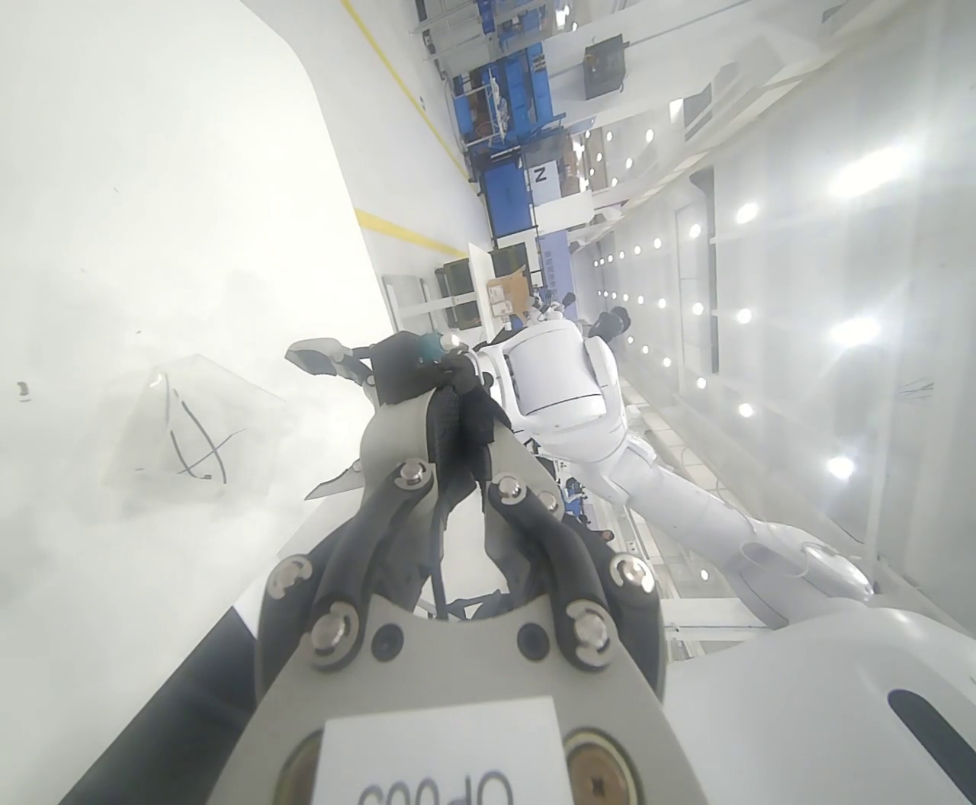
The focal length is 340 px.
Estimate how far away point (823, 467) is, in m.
4.228
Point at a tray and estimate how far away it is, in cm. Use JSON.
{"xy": [138, 431], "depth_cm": 25.0}
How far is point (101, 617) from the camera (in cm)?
21.4
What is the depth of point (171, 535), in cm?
25.8
